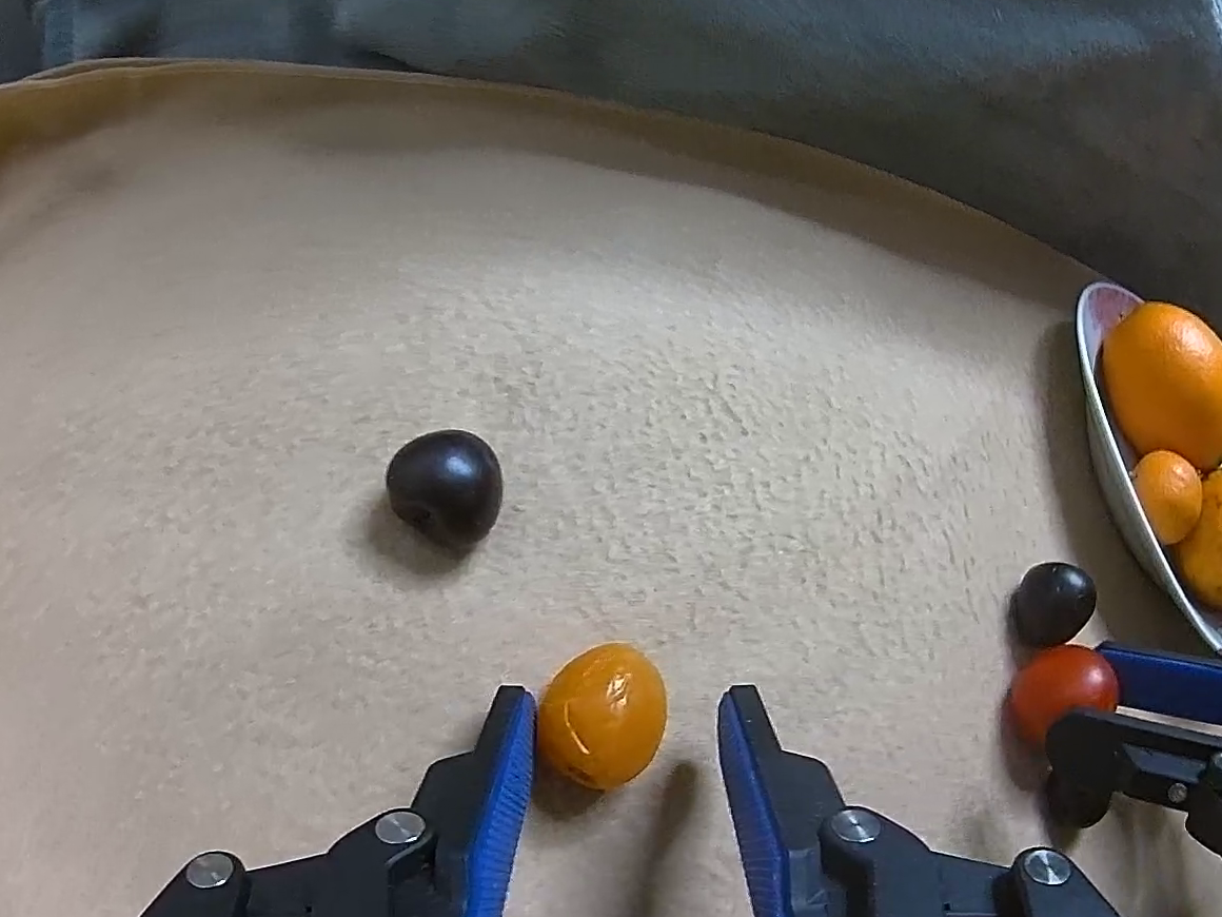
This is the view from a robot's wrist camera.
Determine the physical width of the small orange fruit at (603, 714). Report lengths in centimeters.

2.4 centimeters.

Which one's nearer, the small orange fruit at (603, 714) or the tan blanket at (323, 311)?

The small orange fruit.

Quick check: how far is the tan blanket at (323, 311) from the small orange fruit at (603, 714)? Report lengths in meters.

0.118 meters.

